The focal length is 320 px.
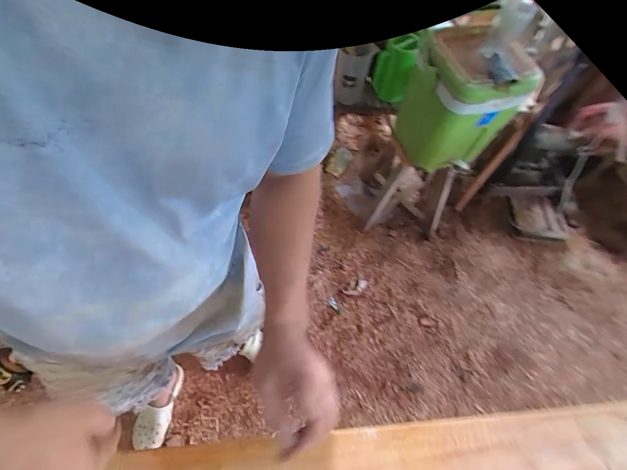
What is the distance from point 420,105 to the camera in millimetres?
933

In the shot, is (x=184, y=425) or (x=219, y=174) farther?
(x=184, y=425)

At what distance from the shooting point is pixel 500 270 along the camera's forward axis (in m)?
1.35

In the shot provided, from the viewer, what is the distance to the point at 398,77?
107.9 cm

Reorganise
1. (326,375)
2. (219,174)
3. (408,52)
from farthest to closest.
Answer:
(408,52)
(326,375)
(219,174)

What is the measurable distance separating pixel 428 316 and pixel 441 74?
2.992 feet

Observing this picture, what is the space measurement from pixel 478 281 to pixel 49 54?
1.47 metres

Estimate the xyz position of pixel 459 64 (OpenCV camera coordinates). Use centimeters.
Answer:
(36.3, -42.3, 78.7)

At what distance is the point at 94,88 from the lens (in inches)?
6.73

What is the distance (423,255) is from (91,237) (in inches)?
52.97

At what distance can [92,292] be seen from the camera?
266 mm

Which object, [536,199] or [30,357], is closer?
[30,357]

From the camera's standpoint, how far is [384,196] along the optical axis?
1254mm

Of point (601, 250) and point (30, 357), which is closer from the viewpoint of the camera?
point (30, 357)

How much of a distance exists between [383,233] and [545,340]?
2.445 ft

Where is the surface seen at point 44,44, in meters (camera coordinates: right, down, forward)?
(-0.130, -0.092, 0.153)

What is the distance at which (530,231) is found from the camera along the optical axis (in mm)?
1299

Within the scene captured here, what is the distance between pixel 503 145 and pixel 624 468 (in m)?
1.23

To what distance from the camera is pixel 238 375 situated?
1176 millimetres

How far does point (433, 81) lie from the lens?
841 millimetres

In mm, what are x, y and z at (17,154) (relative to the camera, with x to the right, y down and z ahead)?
(-163, -44, 175)

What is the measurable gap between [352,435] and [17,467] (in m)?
0.32

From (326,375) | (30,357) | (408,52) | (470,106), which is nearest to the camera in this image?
(326,375)
